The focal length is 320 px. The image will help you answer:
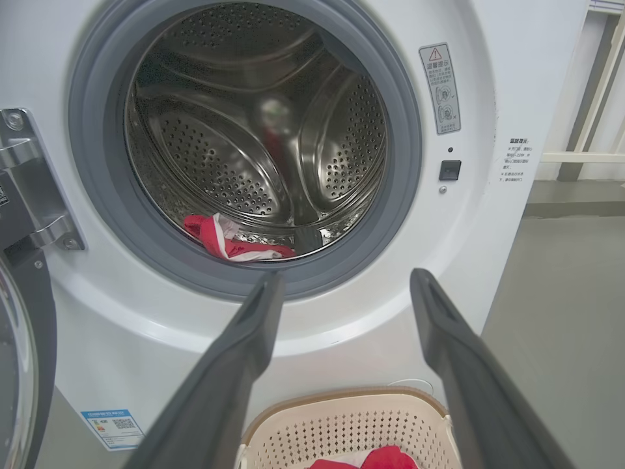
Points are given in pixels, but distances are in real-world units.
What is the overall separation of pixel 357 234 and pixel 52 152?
317 mm

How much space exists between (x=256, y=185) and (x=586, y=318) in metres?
0.918

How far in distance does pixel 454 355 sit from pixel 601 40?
1.668 m

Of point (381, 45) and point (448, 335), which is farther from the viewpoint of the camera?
point (381, 45)

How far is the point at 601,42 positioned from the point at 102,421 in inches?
73.04

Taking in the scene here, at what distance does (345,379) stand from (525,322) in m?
0.584

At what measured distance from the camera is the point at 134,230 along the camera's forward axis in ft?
1.156

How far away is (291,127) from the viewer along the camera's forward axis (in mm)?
627

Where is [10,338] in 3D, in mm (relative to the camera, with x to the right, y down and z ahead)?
(-190, 65, 206)

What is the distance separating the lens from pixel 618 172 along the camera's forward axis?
50.90 inches

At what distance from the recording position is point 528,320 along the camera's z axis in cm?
75.5

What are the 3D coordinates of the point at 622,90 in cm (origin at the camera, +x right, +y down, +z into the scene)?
(121.7, -57.5, 109.4)

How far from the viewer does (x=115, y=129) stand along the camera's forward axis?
0.328 metres

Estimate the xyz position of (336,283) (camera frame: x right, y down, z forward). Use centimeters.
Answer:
(3.1, 6.3, 39.8)

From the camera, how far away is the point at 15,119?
290mm

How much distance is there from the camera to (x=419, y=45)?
27.8 centimetres

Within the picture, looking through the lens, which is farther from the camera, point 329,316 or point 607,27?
point 607,27

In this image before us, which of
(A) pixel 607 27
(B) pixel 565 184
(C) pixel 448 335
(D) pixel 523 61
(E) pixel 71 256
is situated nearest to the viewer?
(C) pixel 448 335

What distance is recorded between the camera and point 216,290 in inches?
15.58

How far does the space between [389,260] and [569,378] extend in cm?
57.3

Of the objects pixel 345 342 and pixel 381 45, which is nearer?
pixel 381 45

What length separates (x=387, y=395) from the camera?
1.502ft

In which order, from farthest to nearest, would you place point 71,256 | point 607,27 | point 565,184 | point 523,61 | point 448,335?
point 565,184 → point 607,27 → point 71,256 → point 523,61 → point 448,335
